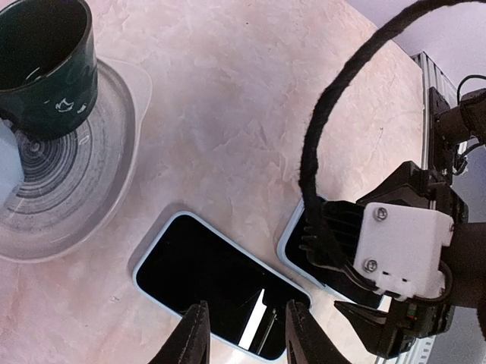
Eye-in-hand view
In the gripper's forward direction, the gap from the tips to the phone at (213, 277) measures 88 millimeters.
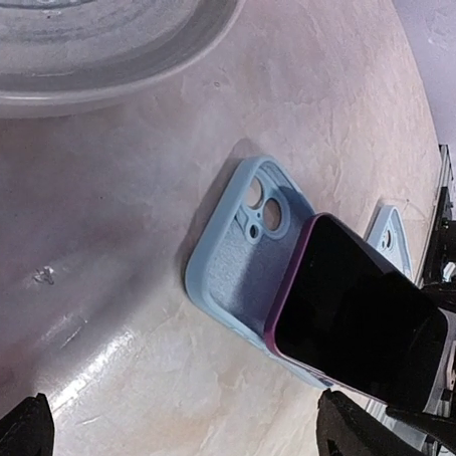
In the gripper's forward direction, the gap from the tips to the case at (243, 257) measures 74 millimeters.
